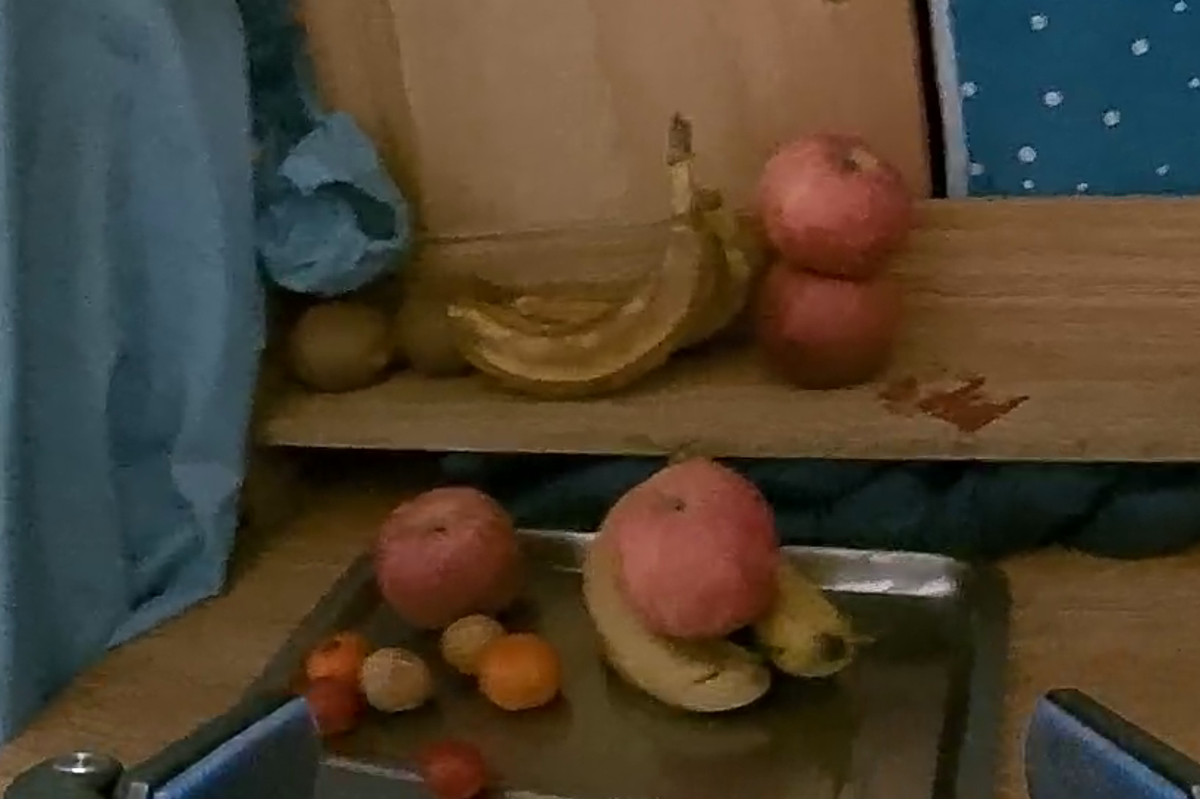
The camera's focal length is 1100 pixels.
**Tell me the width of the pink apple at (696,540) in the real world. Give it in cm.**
6.0

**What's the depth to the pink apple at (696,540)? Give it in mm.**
400

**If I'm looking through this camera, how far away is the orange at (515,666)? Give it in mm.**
432

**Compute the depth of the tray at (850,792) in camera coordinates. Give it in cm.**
37.2

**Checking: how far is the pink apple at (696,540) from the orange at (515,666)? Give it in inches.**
3.8

